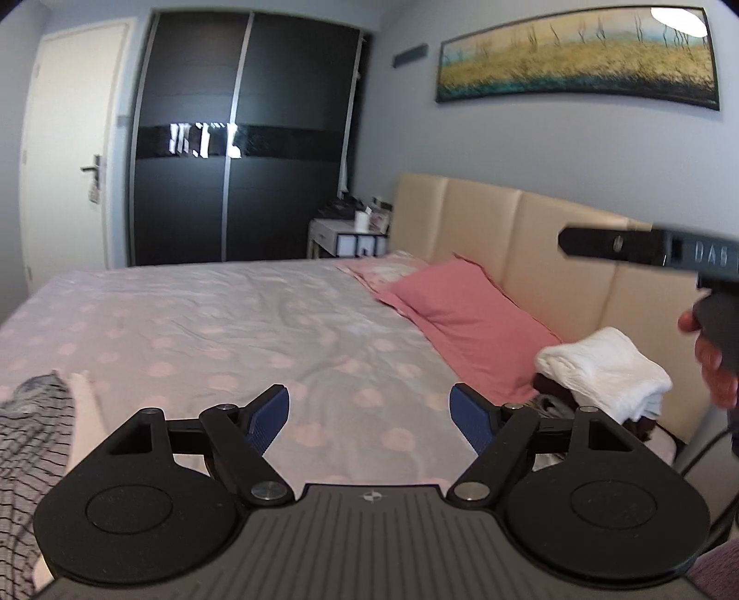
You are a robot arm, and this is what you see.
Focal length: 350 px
How much distance separates the camera from pixel (162, 243)?

The depth is 2.18 m.

What's the camera's distance to pixel (383, 32)?

2.10 m, roughly.

Work out how far pixel (246, 58) is from the camera's viewpoint.

The camera is 1.92 m from pixel (246, 58).

In terms of distance from the camera, by what margin does pixel (112, 127) exceed pixel (662, 381)?

Pixel (112, 127) is 1.20 m farther back.

Not the pixel distance, the real one: how far is pixel (383, 32) from pixel (112, 127)?

Best guess: 2.17 m.

the depth at pixel (559, 183)?

It's roughly 1.11 m from the lens.

